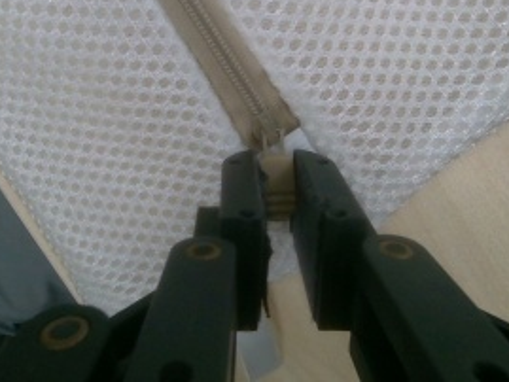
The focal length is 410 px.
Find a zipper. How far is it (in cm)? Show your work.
Position in the image: (214, 50)
Endpoints: (184, 43), (227, 15)
Size in pixels = sqrt((227 - 184)**2 + (43 - 15)**2) = 51 px
Real size ~ 1.5 cm
Distance = focal length * real size / size in pixels = 410 * 1.5 / 51 = 12.1 cm
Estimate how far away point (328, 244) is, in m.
0.07
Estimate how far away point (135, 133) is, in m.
0.12
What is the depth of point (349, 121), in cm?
12.2
